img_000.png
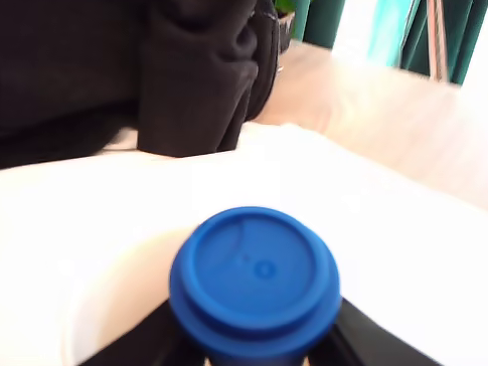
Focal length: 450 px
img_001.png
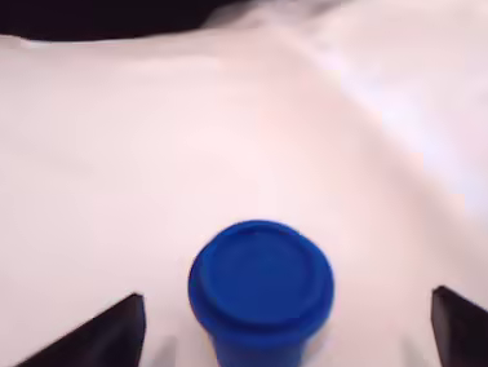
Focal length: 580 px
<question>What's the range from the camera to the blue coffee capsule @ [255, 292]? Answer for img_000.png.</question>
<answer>I'd say 8.2 cm.</answer>
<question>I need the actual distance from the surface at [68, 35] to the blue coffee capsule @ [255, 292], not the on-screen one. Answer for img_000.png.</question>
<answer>Estimated: 22.3 cm.</answer>
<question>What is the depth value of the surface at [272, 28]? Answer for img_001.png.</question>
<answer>Looks like 31.6 cm.</answer>
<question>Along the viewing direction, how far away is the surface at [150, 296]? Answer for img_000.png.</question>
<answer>About 23.3 cm.</answer>
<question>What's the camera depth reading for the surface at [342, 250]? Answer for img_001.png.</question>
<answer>It's roughly 21.8 cm from the lens.</answer>
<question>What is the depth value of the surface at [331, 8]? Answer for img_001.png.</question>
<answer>31.8 cm, roughly.</answer>
